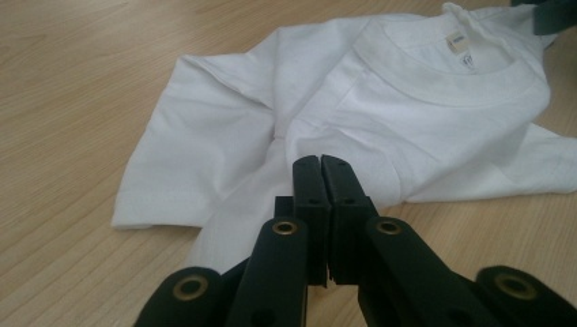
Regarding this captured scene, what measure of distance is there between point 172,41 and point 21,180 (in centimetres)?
14.4

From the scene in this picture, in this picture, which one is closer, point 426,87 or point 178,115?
point 426,87

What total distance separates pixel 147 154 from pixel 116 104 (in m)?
0.055

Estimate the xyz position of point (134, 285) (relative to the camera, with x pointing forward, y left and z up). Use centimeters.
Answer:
(13.7, 7.2, -5.8)

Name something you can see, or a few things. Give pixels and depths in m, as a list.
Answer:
- sleeve (170, 184): 0.161 m

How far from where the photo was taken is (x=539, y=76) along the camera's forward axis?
6.66 inches

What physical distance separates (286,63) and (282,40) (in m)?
0.027

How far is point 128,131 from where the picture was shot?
0.610 feet

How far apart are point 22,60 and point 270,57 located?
0.591 feet

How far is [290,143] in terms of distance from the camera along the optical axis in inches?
5.46

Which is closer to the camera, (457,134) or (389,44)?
(457,134)

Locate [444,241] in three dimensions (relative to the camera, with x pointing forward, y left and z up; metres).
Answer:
(0.163, -0.087, -0.044)

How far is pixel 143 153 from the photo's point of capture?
17.1 centimetres

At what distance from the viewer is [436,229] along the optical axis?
0.547 ft

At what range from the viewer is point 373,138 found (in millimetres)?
147

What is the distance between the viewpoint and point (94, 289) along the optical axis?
0.443 ft

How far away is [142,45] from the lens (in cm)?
23.3
